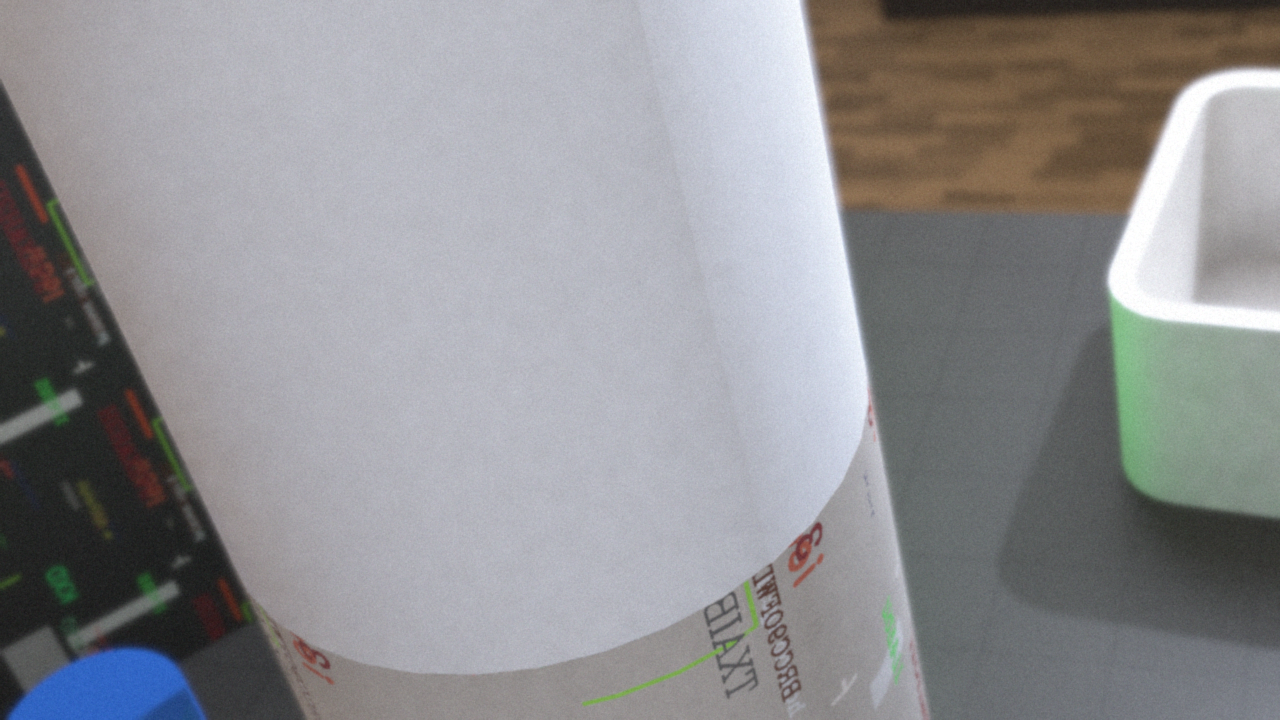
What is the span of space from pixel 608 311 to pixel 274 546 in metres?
0.05

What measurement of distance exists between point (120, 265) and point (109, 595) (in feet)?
0.86

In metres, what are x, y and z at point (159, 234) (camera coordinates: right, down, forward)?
(-0.048, -0.013, 0.191)

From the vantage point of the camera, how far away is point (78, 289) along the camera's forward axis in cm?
40.6

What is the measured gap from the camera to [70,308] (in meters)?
0.41

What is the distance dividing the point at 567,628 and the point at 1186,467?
24.6 cm

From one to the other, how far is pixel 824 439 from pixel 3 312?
0.759 feet

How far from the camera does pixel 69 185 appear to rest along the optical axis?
19.7 centimetres

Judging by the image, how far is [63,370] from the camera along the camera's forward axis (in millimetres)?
413

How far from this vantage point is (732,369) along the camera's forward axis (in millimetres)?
210

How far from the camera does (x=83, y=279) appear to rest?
1.330 feet

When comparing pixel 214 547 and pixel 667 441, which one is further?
pixel 214 547

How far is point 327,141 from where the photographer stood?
178 millimetres

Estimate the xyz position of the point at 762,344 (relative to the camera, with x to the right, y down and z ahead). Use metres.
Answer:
(0.014, -0.002, 0.212)

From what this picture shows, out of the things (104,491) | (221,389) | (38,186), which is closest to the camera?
(221,389)

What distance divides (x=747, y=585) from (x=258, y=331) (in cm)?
6.7

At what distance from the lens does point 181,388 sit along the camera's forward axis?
0.691ft

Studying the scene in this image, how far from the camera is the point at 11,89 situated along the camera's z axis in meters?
0.20

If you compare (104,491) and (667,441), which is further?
(104,491)

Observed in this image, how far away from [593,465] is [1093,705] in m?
0.22

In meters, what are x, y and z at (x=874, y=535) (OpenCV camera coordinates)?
(0.031, 0.023, 0.249)

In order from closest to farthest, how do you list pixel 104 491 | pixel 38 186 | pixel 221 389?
pixel 221 389 → pixel 38 186 → pixel 104 491
